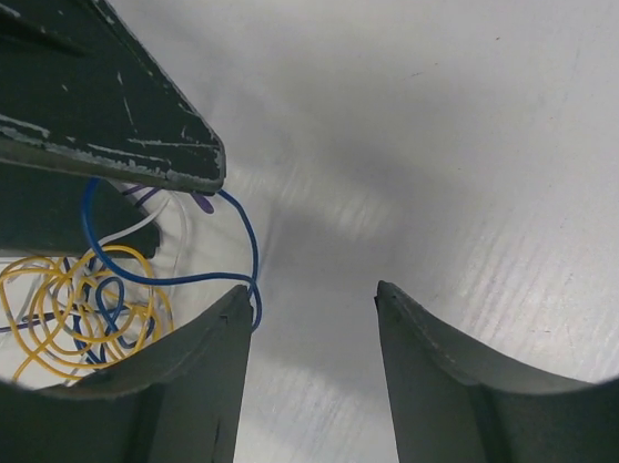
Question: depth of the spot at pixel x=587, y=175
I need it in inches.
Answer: 5.7in

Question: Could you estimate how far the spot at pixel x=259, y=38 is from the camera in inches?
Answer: 6.4in

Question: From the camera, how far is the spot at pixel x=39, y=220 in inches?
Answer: 6.0in

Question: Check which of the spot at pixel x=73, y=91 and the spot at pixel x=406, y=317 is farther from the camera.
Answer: the spot at pixel x=406, y=317

